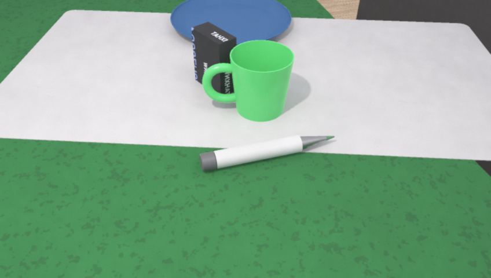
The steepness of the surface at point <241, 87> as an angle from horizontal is 84 degrees.
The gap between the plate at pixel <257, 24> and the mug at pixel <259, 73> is 10 centimeters.
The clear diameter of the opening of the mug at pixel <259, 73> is 7 centimeters.
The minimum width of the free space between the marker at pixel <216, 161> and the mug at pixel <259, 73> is 5 centimeters.
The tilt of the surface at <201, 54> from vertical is 0 degrees.
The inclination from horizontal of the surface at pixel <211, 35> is 1 degree.
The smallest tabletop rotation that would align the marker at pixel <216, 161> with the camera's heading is 73 degrees.
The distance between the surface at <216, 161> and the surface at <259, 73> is 10 centimeters.
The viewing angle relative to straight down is 49 degrees.
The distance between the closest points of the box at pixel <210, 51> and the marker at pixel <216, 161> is 10 centimeters.
